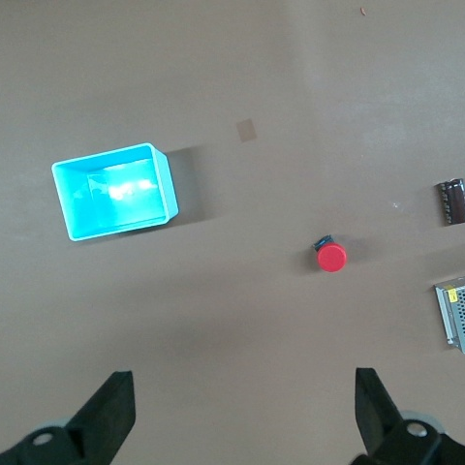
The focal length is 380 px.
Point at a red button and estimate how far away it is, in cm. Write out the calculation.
Pixel: (332, 256)
Opposite edges: (317, 257), (347, 257)
Span in pixels = 347 − 317 = 30 px
Actual span ≈ 3.9 cm
Distance from the camera = focal length × actual span / span in pixels = 380 × 3.9 / 30 = 49.4 cm
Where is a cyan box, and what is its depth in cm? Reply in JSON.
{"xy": [113, 192], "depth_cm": 57.3}
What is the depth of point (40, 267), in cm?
59.5
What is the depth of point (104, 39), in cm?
54.6
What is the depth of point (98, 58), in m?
0.550
